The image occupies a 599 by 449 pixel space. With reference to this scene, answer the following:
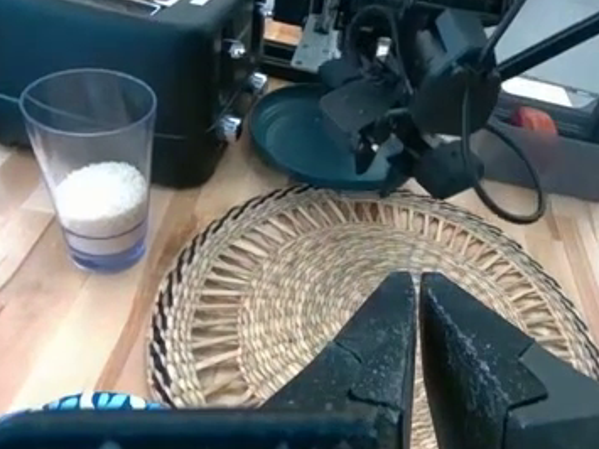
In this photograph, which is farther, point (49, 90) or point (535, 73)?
point (535, 73)

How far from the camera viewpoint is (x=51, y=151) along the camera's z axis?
37.7 centimetres

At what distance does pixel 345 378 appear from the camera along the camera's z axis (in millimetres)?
65

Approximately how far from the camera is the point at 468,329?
7.7 cm

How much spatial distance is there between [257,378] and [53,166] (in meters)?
0.204

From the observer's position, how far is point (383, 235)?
0.552 metres

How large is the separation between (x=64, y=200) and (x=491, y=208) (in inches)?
15.70

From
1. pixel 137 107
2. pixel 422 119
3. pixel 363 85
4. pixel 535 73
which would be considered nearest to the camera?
pixel 422 119

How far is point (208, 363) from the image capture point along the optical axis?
16.24 inches

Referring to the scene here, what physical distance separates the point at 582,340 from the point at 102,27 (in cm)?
49.7

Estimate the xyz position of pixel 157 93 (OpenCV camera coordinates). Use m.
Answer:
(-0.121, -0.114, 0.486)

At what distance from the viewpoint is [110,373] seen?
1.333 ft

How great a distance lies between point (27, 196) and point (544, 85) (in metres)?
0.643

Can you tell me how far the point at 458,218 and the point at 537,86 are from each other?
28.4 centimetres

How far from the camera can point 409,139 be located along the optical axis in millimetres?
473

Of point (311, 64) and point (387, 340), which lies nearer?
point (387, 340)

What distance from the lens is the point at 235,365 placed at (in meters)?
0.413

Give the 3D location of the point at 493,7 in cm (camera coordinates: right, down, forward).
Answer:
(14.7, -16.5, 39.3)

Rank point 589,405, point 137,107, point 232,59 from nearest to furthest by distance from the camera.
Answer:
point 589,405
point 137,107
point 232,59

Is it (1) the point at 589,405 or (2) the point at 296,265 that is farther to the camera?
(2) the point at 296,265

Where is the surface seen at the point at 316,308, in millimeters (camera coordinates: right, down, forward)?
(16, 69, 462)

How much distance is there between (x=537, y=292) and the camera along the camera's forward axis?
0.518 metres

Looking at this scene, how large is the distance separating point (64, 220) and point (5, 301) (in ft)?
0.244
